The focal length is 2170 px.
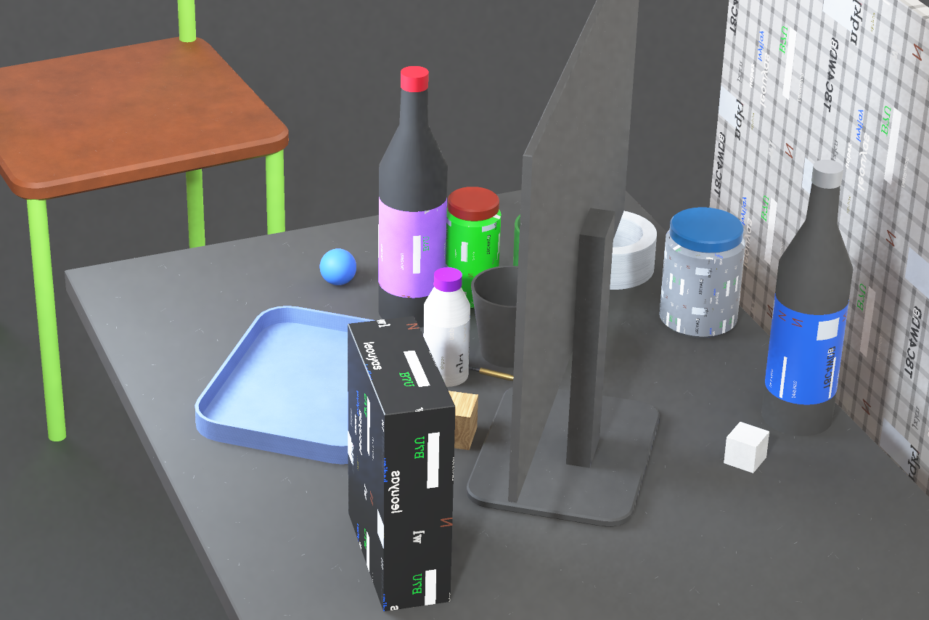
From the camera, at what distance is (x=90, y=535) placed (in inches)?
126.96

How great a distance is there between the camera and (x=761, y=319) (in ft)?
9.252

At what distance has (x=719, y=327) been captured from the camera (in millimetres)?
2450

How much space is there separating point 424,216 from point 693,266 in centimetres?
30.3

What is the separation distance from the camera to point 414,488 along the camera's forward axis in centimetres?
196.7

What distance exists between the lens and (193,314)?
8.122 ft

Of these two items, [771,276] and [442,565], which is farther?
[771,276]

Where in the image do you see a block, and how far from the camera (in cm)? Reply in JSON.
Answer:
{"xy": [746, 447], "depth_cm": 222.6}

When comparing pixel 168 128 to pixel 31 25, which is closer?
pixel 168 128

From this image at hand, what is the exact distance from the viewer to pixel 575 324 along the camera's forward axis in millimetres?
2137

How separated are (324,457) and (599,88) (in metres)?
0.477

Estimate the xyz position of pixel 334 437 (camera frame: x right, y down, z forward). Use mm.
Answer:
(-135, 133, 2268)

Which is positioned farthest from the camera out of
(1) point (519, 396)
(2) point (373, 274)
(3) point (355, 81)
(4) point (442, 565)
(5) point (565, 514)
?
(3) point (355, 81)

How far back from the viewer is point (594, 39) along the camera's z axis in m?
2.011

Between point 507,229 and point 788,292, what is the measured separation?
0.530 metres

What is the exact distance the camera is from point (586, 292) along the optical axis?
211.6cm

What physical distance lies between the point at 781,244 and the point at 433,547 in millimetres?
896

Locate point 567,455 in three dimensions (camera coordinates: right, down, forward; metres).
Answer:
(0.106, 0.149, 2.219)

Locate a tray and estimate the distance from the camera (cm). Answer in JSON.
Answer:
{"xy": [284, 387], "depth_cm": 234.7}
